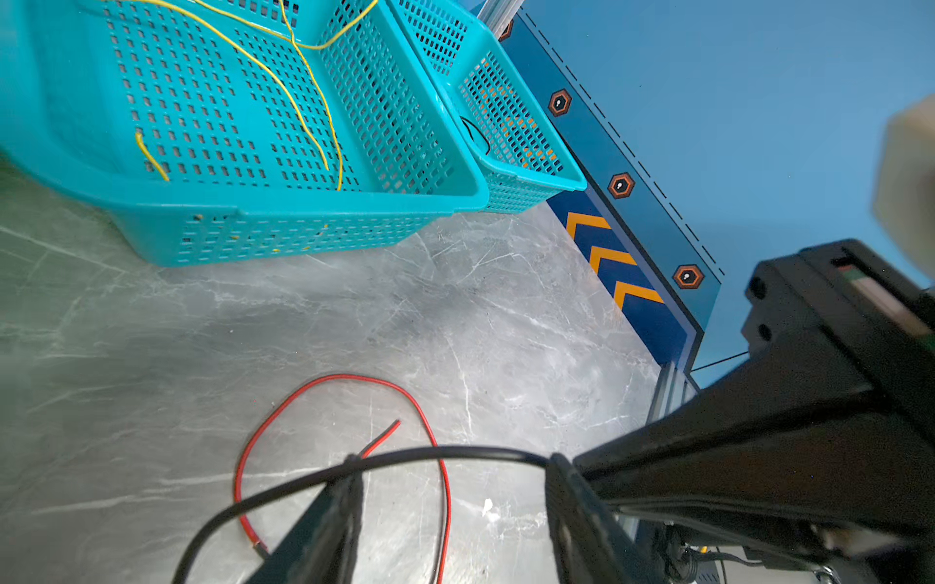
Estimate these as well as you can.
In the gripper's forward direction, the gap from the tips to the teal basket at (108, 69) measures 8.7 inches.
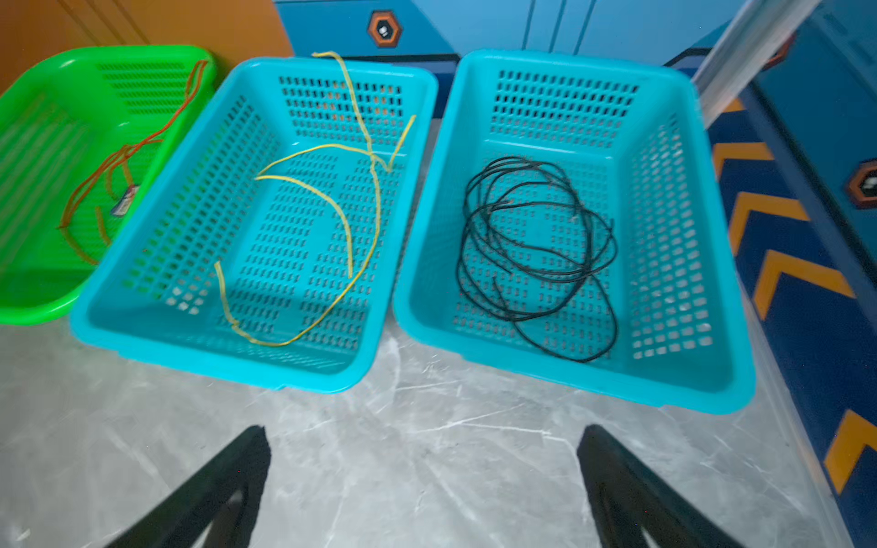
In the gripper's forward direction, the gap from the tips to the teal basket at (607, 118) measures 15.0 inches.
